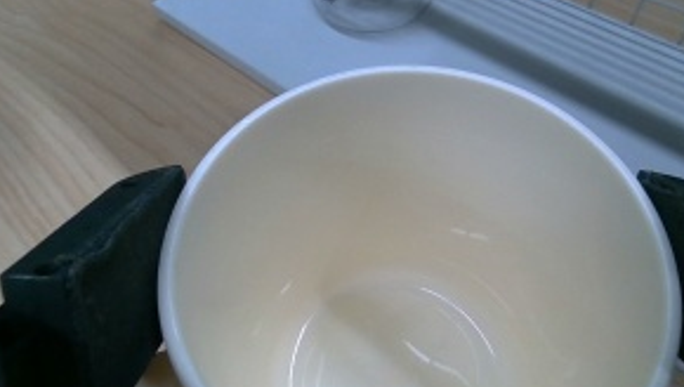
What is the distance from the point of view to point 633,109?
0.754 ft

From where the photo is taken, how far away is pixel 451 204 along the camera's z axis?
0.123m

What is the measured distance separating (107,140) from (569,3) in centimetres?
26.0

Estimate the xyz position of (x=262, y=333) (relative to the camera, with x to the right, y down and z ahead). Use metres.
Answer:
(-0.017, 0.030, 0.112)

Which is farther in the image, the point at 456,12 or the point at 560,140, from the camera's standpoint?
the point at 456,12

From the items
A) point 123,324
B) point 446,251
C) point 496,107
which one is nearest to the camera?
point 123,324

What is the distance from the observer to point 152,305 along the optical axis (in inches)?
3.21

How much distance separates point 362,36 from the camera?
0.274 m

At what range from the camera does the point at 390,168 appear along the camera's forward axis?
4.69 inches

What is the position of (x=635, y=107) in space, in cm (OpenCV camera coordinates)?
(13.7, -4.0, 23.0)

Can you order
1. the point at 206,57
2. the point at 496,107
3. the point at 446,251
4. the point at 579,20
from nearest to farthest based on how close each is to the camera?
1. the point at 496,107
2. the point at 446,251
3. the point at 579,20
4. the point at 206,57

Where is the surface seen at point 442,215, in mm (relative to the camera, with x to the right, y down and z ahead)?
(25, 5, 126)

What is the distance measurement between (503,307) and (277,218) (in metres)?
0.058

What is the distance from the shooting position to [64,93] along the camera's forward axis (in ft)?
0.960

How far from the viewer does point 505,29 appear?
268 mm

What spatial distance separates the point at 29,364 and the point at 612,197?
0.091 metres

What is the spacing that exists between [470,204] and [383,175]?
0.071 ft

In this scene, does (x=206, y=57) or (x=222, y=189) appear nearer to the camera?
(x=222, y=189)

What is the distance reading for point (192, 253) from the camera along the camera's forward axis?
8.7 cm

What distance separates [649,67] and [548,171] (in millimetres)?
194

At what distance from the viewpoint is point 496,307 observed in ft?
0.410

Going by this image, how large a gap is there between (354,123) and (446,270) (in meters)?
0.051
